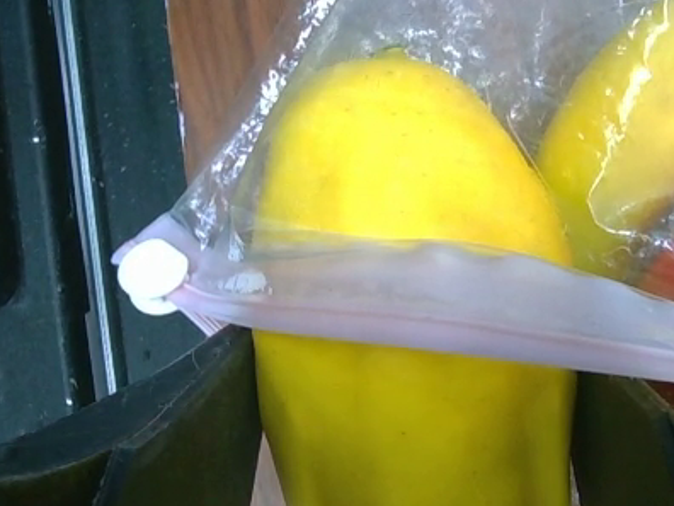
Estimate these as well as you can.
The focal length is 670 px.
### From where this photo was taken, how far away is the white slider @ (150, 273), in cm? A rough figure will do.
14cm

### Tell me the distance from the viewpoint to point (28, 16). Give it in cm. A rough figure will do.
19cm

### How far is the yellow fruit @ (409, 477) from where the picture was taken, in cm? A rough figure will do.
11cm

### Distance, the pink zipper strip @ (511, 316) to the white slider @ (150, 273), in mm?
74mm

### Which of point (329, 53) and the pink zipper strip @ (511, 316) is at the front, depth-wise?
the pink zipper strip @ (511, 316)

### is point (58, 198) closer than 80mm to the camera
no

